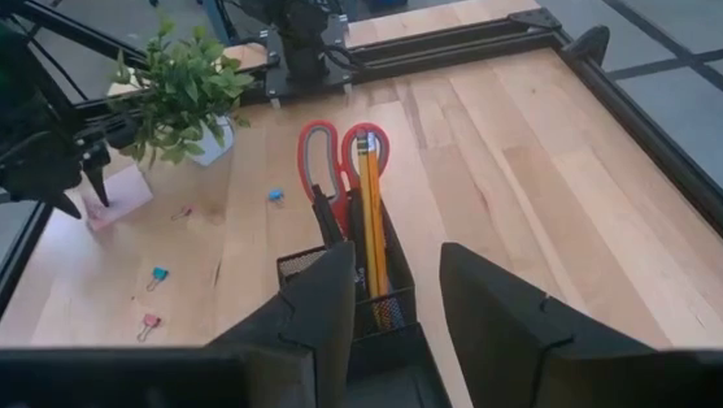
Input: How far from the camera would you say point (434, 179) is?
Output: 0.481 m
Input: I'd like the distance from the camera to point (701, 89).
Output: 1.736 m
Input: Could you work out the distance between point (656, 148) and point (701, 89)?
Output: 1.751 m
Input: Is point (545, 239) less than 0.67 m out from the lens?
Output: yes
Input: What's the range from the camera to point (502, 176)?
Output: 0.470 m
